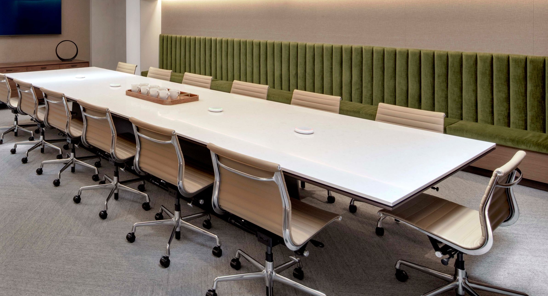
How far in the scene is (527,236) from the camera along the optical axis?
11.4 feet

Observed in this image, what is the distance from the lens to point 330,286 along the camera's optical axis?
108 inches

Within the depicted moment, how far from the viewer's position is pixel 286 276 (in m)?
2.86

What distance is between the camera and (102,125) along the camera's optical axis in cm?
360

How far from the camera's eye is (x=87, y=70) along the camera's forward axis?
668 centimetres

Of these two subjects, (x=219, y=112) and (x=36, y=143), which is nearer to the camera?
(x=219, y=112)

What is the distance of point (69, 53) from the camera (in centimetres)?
913

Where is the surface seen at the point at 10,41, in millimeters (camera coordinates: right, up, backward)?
(-4820, 1949, -8227)

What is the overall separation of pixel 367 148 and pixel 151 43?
759cm

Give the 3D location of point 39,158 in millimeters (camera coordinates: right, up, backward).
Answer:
(-2687, -117, -5159)

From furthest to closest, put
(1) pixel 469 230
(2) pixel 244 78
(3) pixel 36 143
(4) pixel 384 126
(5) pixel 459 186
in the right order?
(2) pixel 244 78
(3) pixel 36 143
(5) pixel 459 186
(4) pixel 384 126
(1) pixel 469 230

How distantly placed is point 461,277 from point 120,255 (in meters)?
2.16

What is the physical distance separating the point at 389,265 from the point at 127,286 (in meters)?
1.69

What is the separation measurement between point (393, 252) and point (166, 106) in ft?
7.54

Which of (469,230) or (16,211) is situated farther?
(16,211)

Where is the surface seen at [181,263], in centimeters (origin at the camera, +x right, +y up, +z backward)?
(-61, -77, -300)

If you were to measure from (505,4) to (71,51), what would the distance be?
7.88 meters

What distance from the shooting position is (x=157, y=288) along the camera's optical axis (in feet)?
8.85

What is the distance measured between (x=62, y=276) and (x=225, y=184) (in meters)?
1.23

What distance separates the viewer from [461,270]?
253cm

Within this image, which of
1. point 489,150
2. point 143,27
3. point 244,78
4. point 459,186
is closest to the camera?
point 489,150

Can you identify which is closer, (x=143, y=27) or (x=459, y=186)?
(x=459, y=186)

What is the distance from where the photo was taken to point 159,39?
9173 mm
